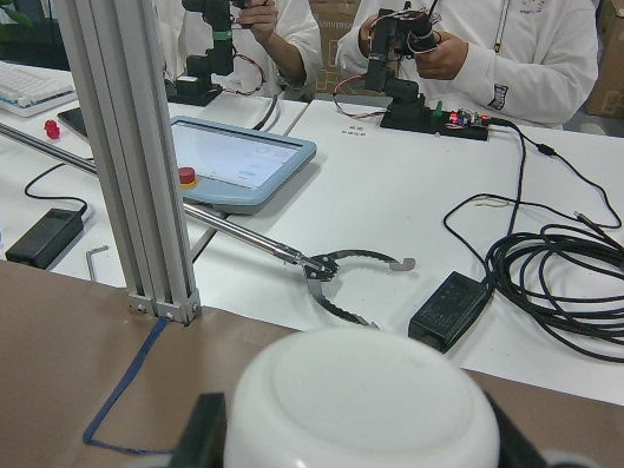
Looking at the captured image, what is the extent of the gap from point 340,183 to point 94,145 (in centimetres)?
51.0

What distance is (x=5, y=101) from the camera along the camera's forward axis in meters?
1.086

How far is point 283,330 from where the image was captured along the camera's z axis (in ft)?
1.750

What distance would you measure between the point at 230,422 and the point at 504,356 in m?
0.548

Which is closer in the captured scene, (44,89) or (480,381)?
(480,381)

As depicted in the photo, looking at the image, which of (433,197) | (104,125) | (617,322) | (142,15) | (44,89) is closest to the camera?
(142,15)

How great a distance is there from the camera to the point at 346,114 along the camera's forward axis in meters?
1.095

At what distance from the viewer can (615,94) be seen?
2.715 m

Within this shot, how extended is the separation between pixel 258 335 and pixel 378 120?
65.9 centimetres

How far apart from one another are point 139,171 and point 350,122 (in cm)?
69.4

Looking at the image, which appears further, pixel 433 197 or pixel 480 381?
pixel 433 197

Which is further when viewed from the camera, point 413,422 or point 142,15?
point 142,15

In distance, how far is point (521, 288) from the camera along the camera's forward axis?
0.683 meters

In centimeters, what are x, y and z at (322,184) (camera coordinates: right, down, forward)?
(1.7, -8.0, 88.9)

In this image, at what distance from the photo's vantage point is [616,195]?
0.864 metres

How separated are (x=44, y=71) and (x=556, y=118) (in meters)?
1.196

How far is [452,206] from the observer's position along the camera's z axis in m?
0.842

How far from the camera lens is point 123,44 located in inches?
14.75

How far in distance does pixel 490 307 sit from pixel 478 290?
33 millimetres

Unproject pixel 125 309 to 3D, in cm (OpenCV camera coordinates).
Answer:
(-18.8, 7.6, 55.2)

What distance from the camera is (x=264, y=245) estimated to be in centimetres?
71.5

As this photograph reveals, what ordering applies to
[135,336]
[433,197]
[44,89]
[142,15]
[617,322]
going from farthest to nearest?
[44,89] > [433,197] > [617,322] > [135,336] > [142,15]

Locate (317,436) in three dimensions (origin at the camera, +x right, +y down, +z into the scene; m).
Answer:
(0.001, 0.040, 0.109)
